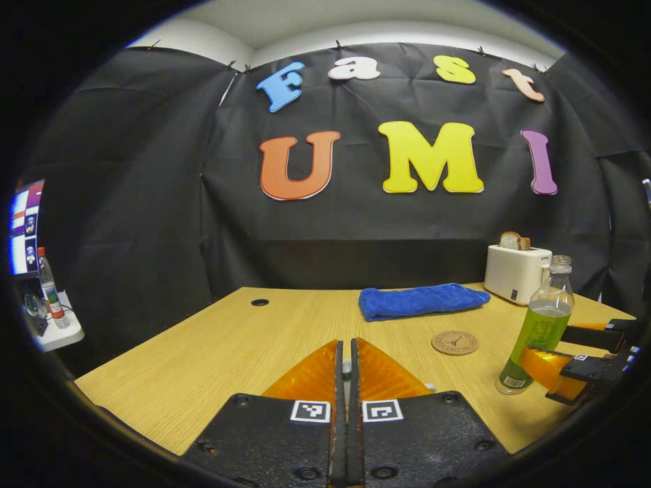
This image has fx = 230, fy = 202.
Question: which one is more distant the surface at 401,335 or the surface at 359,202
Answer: surface at 359,202

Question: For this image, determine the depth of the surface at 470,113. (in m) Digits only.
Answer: 0.567

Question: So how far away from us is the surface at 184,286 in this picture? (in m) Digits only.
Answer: 0.696

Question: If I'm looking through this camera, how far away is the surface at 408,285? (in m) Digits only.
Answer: 0.660

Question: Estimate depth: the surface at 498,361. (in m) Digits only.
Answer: 0.218

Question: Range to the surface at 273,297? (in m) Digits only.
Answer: 0.643

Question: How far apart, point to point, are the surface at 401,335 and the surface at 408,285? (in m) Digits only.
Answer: 0.314

